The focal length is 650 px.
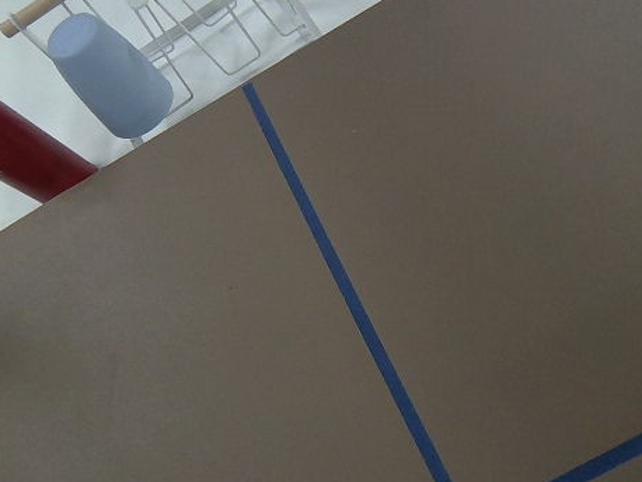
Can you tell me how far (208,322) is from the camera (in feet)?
1.713

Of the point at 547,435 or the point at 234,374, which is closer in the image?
the point at 547,435

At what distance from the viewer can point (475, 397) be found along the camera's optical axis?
17.22 inches

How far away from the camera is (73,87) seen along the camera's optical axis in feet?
2.070

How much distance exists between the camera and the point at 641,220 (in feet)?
1.437

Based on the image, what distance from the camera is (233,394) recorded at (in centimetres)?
49.6

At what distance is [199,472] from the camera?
484 millimetres

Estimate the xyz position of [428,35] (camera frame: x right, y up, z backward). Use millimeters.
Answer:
(90, 172, -541)

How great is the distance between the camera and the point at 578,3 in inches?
19.82

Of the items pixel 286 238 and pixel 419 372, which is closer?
pixel 419 372

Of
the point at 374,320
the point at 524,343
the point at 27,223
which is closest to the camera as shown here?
the point at 524,343

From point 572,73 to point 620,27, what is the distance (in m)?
0.050

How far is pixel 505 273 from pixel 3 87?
2.216 feet

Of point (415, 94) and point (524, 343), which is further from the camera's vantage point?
point (415, 94)

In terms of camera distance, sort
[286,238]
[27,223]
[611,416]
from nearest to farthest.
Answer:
[611,416]
[286,238]
[27,223]

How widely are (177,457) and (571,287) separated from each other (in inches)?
12.28

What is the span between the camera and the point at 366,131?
0.532m

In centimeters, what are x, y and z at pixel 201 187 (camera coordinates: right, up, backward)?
(-10.3, 4.6, -56.7)

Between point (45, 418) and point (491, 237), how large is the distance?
1.260 feet

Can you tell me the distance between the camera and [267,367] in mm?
494

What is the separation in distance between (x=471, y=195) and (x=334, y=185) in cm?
11.1

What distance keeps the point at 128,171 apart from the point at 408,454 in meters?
0.349

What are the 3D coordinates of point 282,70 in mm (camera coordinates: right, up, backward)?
(-34, 150, -577)
